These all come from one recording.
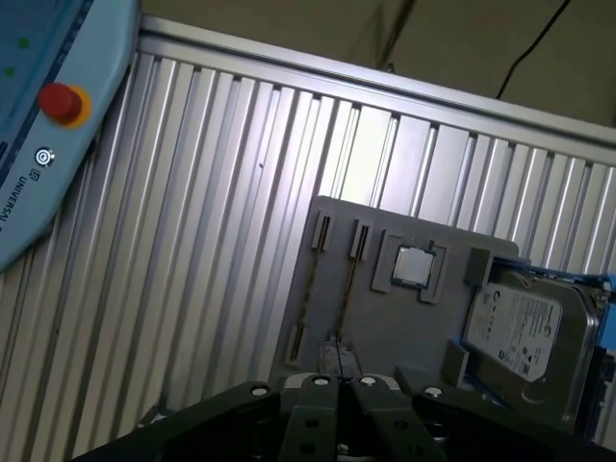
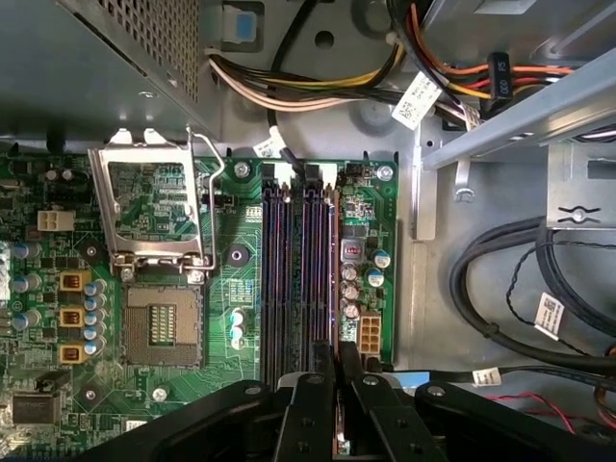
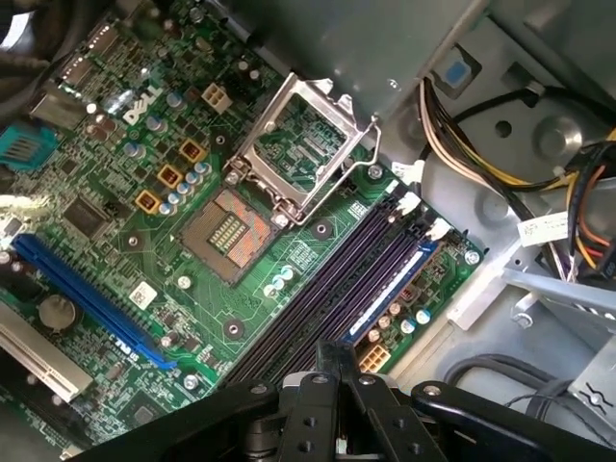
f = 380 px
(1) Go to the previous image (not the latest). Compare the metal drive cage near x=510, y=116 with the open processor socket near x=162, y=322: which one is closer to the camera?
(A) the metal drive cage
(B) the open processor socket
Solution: A
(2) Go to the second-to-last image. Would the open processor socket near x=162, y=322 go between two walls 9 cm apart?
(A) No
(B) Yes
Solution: B
